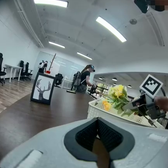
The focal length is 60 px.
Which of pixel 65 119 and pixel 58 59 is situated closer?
pixel 65 119

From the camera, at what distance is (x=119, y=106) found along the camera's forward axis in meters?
0.228

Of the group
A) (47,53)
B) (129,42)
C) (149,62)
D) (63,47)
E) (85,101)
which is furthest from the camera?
(47,53)

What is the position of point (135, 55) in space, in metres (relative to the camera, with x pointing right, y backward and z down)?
(2.428, -2.070, -1.496)

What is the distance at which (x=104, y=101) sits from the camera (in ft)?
0.824

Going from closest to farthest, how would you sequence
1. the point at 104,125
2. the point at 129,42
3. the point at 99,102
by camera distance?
the point at 104,125 < the point at 99,102 < the point at 129,42

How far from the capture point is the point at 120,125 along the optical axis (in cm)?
6.3

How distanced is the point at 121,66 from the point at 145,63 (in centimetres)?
127.0

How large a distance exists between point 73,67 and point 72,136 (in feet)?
17.265

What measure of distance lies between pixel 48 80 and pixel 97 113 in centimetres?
41.6

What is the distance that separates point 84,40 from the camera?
11.726ft

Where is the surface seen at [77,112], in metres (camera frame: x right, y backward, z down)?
(-0.051, -0.406, 0.207)

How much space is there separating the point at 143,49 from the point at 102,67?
312.3cm

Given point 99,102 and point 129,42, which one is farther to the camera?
point 129,42

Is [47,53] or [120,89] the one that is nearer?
[120,89]

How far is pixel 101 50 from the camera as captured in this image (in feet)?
12.777

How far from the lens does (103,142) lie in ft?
0.217

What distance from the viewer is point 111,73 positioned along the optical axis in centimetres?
360.3

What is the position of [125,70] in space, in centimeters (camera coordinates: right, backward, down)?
(210.9, -252.8, -77.8)

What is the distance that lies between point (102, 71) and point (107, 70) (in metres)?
0.508

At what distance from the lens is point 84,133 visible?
6.5 cm

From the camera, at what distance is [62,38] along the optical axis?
12.478 ft

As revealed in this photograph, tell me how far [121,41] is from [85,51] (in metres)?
3.495
